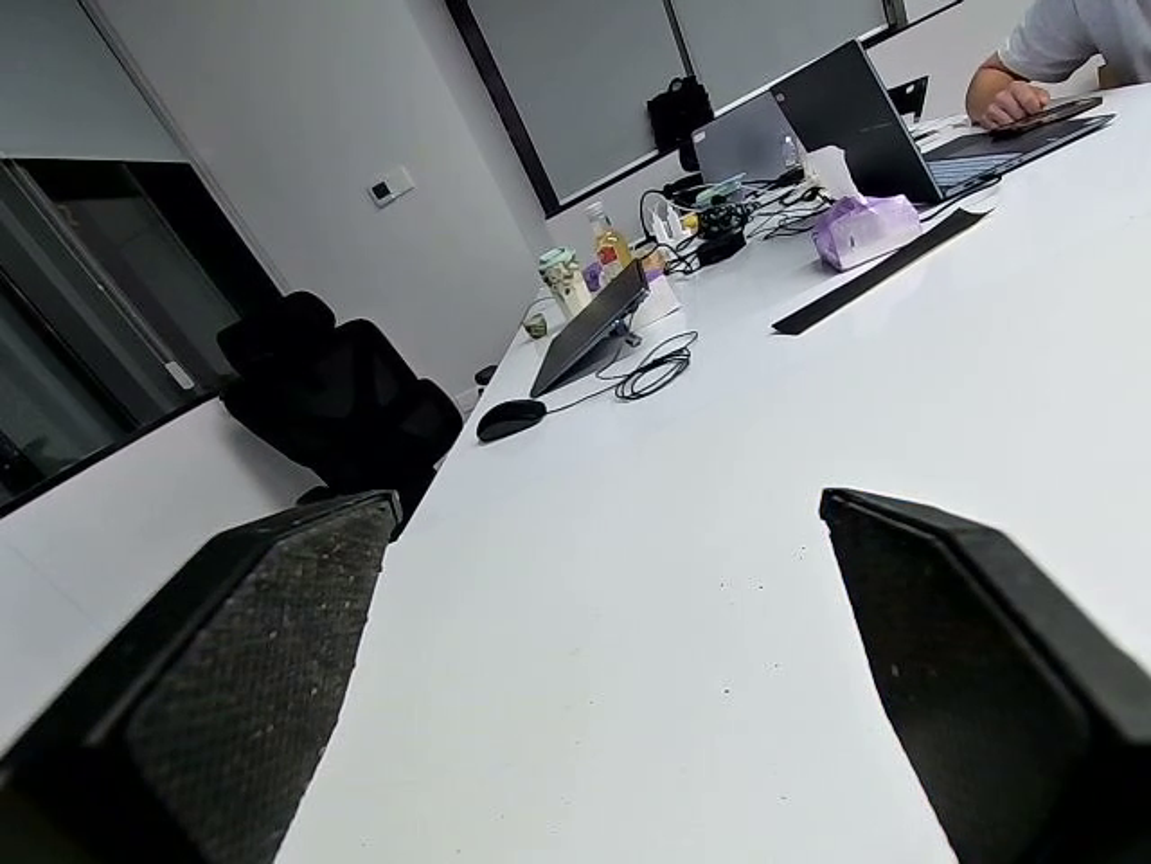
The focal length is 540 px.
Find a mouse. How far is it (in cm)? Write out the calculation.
Location: (509, 416)
Edge pixels: (477, 430), (544, 405)
Apparent size = √((544 − 477)² + (430 − 405)²) = 72 px
Actual size ≈ 10.3 cm
Depth = focal length × actual size / apparent size = 540 × 10.3 / 72 = 77.2 cm
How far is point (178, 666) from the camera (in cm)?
5.2
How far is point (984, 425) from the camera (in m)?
0.340
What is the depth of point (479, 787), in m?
0.278
